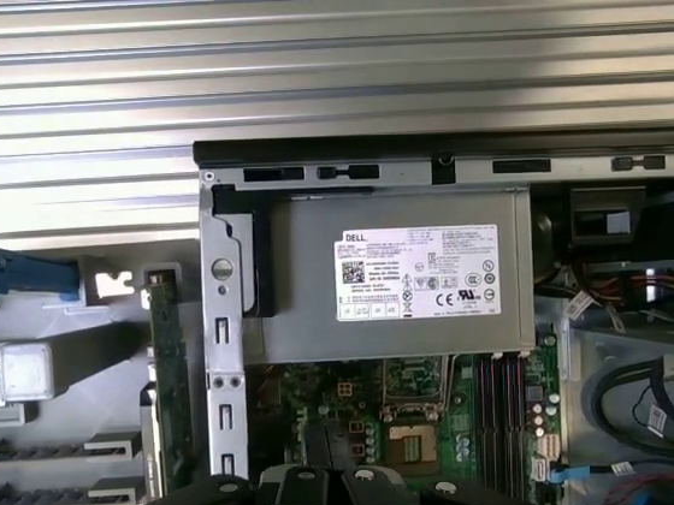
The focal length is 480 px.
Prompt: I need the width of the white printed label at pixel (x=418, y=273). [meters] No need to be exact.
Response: Somewhere near 0.04 meters.

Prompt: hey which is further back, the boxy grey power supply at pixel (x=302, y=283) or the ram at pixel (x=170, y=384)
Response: It's the ram.

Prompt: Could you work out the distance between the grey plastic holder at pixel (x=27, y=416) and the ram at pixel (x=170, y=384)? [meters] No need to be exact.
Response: It's about 0.13 meters.

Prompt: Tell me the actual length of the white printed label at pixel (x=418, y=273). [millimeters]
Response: It measures roughly 78 millimeters.

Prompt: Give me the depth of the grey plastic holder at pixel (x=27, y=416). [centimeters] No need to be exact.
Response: About 36 centimeters.

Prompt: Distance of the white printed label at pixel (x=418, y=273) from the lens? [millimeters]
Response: Maybe 223 millimeters.

